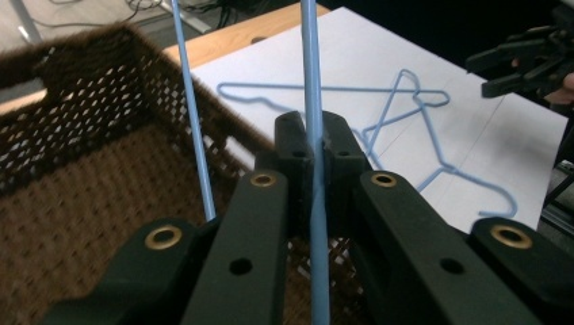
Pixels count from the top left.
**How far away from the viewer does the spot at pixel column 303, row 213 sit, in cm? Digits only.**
9.2

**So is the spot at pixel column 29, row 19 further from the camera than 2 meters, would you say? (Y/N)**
N

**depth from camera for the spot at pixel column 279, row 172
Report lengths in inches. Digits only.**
3.5

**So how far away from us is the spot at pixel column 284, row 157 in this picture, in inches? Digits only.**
3.5

